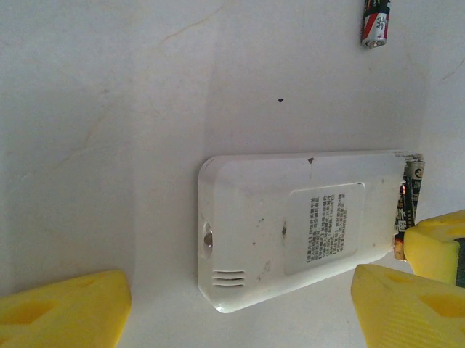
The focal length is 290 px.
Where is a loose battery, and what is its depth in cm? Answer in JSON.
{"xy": [375, 22], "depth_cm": 12.4}
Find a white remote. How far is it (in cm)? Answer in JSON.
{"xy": [290, 225], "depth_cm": 10.0}
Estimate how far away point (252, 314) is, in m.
0.121
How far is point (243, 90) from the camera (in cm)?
10.4
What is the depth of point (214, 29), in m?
0.095
